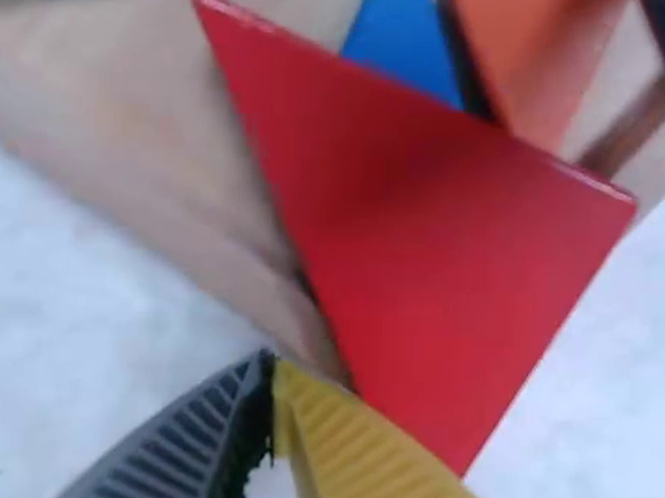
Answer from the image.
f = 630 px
Seen from the camera, the red triangle located at (431, 221) lies at a depth of 11 centimeters.
Seen from the camera, the spot at (420, 473) lies at a depth of 9 centimeters.
Seen from the camera, the spot at (342, 186) lies at a depth of 10 centimeters.
Seen from the camera, the spot at (342, 346) lies at a depth of 11 centimeters.
Seen from the camera, the spot at (41, 18) lies at a depth of 10 centimeters.
